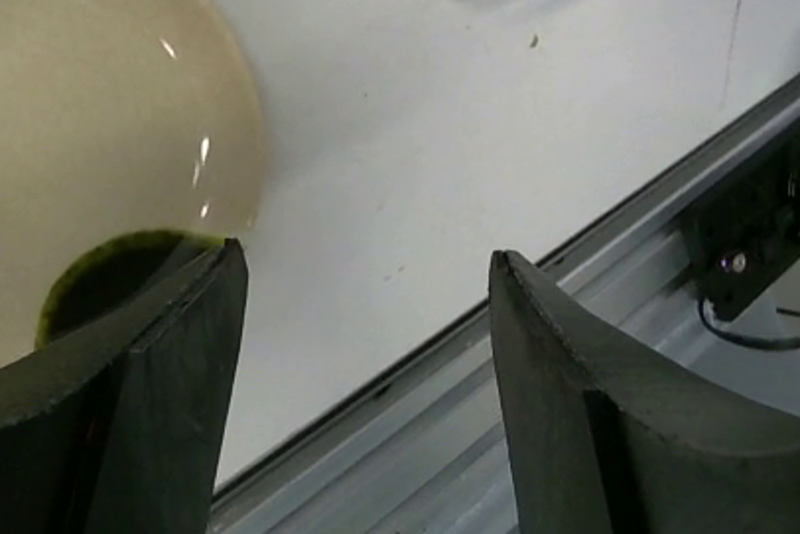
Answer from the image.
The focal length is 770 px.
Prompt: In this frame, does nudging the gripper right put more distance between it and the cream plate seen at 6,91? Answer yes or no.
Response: Yes.

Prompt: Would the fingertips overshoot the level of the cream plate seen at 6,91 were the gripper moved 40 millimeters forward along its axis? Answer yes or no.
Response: No.

